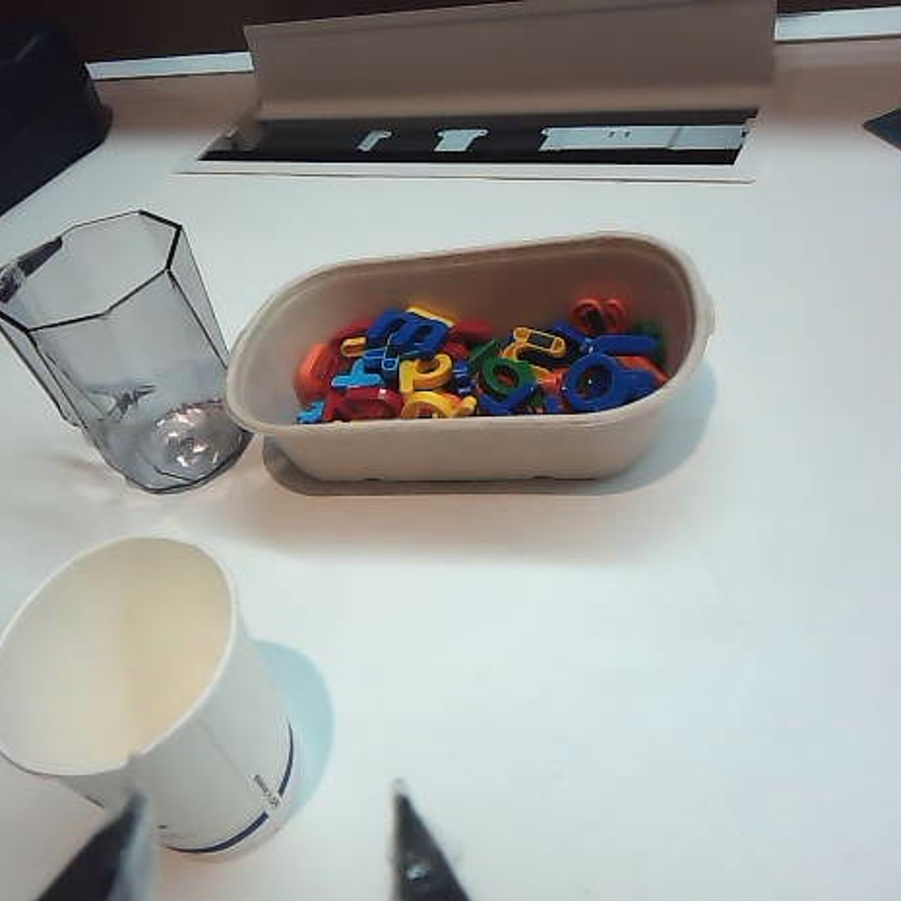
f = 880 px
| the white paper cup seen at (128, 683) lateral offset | 2.5 in to the left |
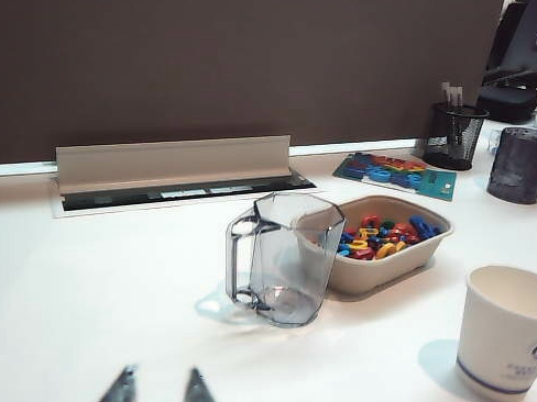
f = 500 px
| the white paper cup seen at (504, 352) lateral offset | 8.6 in to the right |
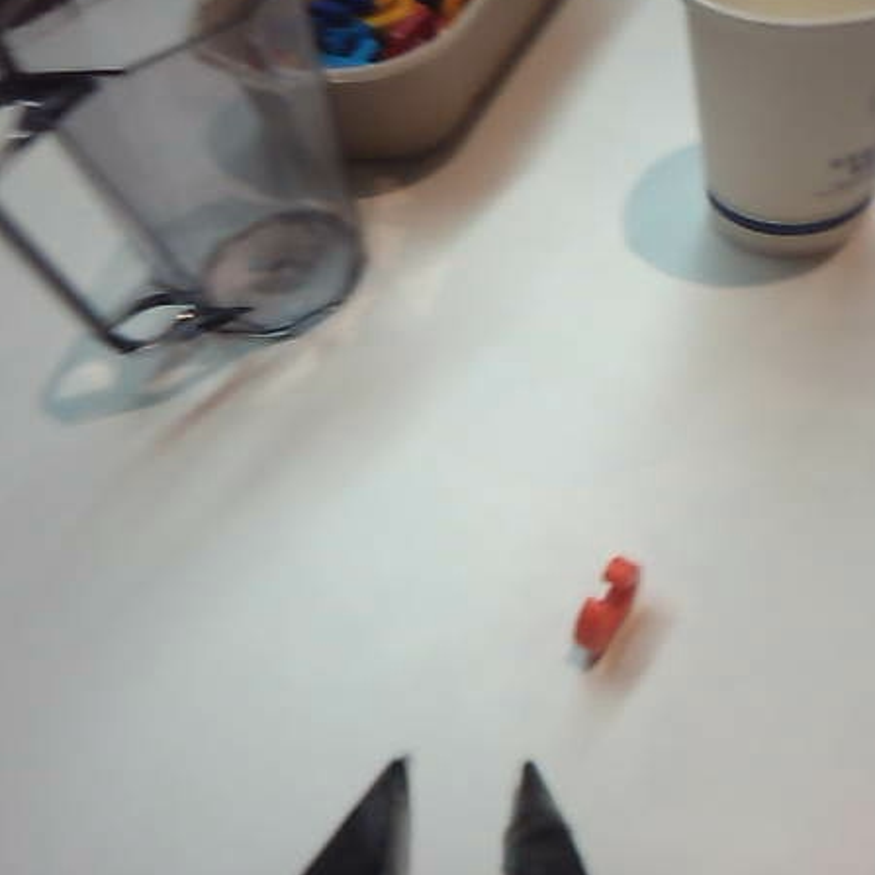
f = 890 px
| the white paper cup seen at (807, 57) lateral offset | 2.8 in to the right |
